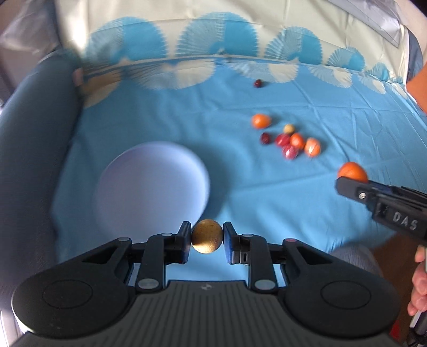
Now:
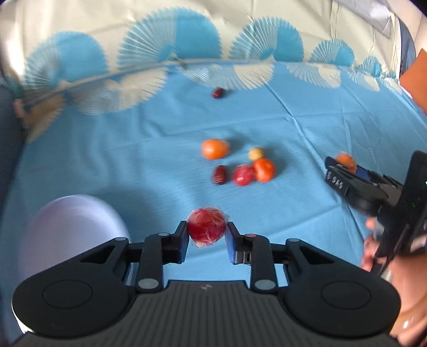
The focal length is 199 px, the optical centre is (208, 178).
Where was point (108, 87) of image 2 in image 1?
[165, 69]
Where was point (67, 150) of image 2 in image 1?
[135, 114]
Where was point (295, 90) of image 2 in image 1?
[315, 87]
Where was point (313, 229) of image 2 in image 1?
[328, 181]
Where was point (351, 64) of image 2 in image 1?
[362, 69]
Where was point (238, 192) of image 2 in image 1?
[279, 152]
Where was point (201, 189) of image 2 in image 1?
[252, 146]
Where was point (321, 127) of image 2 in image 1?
[334, 116]
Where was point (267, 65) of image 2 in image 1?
[293, 65]
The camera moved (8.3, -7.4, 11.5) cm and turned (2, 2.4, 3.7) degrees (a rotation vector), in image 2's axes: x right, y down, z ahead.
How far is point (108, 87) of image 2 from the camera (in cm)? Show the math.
In image 1: (165, 69)
Lens distortion: too large to triangulate
Depth by eye ≈ 43.1 cm
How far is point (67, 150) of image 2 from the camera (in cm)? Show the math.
In image 1: (135, 114)
Lens distortion: too large to triangulate
Depth by eye ≈ 33.1 cm
